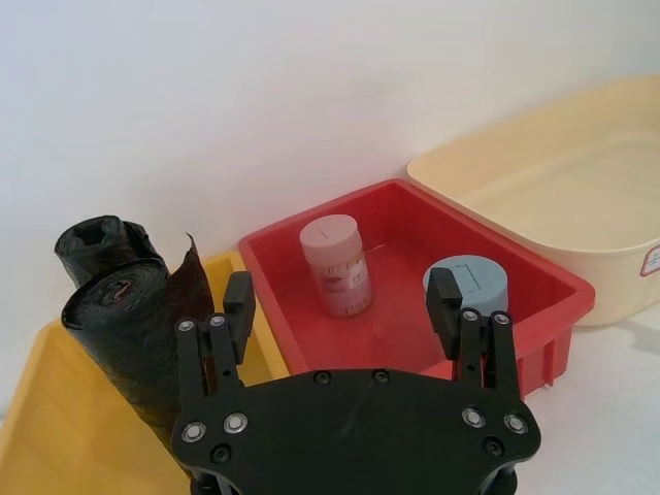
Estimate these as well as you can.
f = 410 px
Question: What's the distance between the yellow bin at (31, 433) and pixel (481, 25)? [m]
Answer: 0.542

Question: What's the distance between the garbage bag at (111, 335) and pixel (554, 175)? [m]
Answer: 0.549

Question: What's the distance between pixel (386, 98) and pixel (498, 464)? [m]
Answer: 0.385

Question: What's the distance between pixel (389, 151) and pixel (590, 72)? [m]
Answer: 0.324

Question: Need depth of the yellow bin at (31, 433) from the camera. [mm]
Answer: 272

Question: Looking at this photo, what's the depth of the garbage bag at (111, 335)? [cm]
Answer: 15.7

